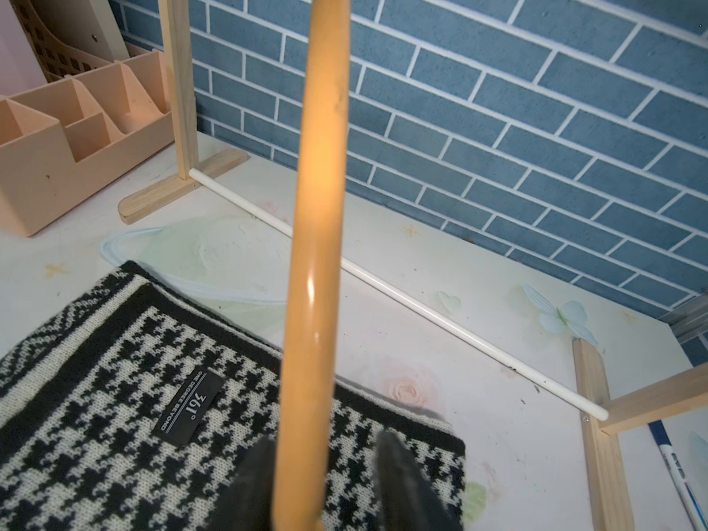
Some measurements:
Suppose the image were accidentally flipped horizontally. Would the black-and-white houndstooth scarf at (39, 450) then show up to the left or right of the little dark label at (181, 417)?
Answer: right
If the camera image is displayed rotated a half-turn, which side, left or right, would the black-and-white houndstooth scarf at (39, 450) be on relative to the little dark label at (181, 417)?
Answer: right
